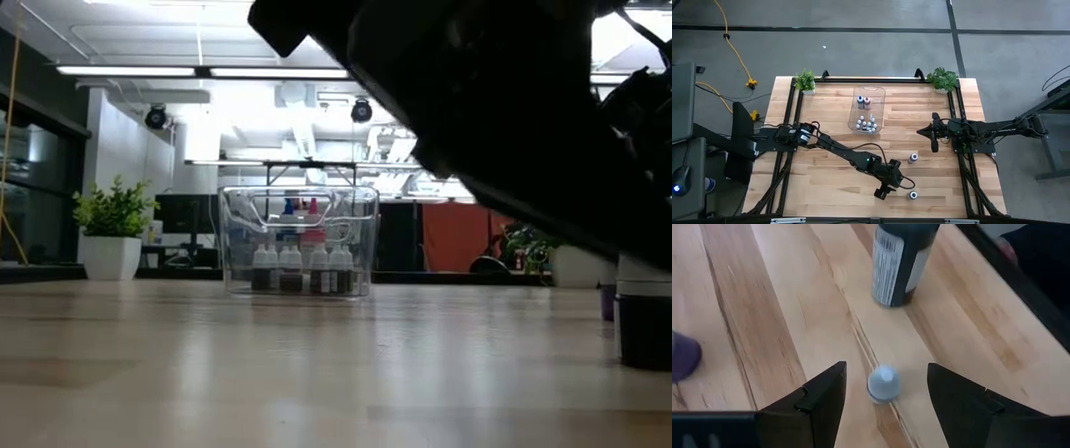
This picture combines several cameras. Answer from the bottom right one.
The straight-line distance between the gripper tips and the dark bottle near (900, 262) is 6.2 centimetres.
